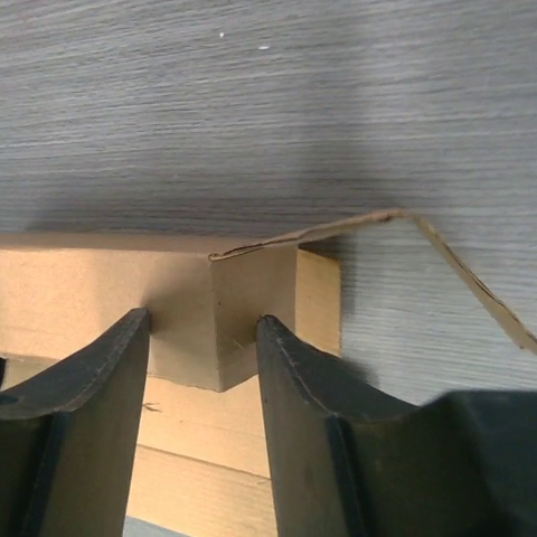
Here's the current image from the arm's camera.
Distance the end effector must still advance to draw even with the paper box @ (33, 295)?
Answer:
around 1.6 cm
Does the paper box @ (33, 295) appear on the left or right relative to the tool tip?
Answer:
left
